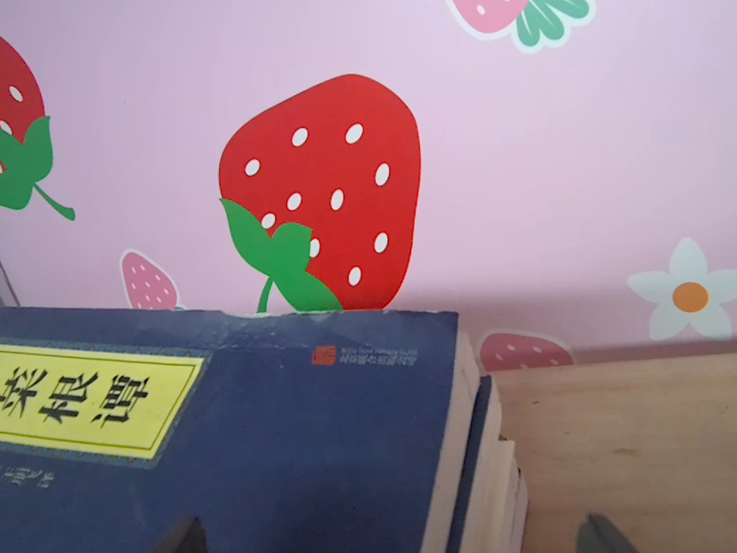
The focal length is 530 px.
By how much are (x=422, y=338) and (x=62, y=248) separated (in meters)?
0.50

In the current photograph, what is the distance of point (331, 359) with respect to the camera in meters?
0.15

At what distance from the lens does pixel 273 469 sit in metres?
0.14

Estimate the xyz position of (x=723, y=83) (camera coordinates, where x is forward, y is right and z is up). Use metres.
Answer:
(0.260, 0.185, 0.094)

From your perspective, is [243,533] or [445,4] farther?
[445,4]

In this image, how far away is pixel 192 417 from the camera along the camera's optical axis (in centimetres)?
15.7

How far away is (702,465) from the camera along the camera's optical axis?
16.6cm

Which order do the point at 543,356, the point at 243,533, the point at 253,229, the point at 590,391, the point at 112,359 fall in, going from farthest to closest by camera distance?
the point at 253,229, the point at 543,356, the point at 590,391, the point at 112,359, the point at 243,533

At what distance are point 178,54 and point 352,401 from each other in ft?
1.14

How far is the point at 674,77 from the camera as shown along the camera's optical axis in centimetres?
26.8

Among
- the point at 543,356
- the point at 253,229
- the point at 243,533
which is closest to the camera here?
the point at 243,533

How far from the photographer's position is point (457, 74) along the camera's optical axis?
317 millimetres

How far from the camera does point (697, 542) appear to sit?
0.472 ft

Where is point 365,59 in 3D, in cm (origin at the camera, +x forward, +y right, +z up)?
(33.9, -0.1, 13.4)

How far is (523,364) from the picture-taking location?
37.1 cm

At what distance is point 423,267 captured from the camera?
14.85 inches

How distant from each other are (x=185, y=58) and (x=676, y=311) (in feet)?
1.25

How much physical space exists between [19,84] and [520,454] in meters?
0.51

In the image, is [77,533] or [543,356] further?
[543,356]

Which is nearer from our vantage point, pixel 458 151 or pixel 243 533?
pixel 243 533

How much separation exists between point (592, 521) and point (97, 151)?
491mm

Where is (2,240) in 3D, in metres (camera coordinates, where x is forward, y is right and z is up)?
(0.565, -0.380, 0.036)

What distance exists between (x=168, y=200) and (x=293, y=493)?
0.38m
